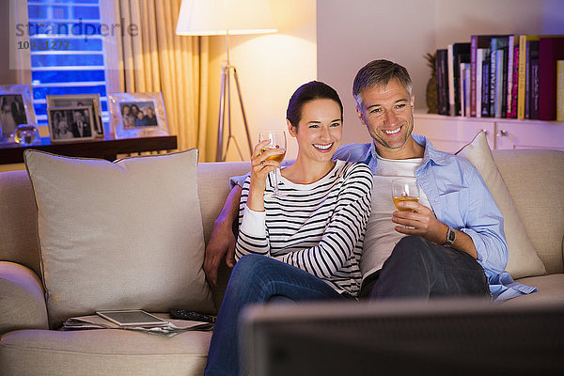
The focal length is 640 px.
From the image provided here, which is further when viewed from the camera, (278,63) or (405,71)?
(278,63)

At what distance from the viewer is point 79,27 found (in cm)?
406

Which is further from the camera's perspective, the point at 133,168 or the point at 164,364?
the point at 133,168

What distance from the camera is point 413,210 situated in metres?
1.65

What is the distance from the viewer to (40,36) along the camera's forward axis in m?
3.94

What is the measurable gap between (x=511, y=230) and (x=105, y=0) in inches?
118

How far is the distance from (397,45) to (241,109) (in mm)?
1076

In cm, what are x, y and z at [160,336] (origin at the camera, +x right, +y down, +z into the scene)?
(-33, 41, 173)

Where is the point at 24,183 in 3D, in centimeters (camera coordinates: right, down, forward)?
(-86, -1, 212)

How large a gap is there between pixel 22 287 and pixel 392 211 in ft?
3.69

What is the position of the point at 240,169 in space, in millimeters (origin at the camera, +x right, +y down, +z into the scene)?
(-154, -68, 2344)

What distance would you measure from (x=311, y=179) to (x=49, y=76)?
2.62 metres

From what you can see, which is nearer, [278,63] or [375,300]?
[375,300]

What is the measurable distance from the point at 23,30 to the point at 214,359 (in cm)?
300

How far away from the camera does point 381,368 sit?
39cm

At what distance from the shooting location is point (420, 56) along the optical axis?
12.7 ft

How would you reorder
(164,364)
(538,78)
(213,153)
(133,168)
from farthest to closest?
1. (213,153)
2. (538,78)
3. (133,168)
4. (164,364)

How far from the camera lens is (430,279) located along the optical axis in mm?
1452

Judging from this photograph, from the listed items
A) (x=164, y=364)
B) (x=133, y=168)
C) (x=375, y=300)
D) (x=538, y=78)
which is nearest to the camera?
(x=375, y=300)

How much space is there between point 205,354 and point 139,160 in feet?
2.34

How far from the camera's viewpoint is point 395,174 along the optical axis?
2104mm

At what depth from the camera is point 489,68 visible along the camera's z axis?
3232 mm

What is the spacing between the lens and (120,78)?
4141 millimetres
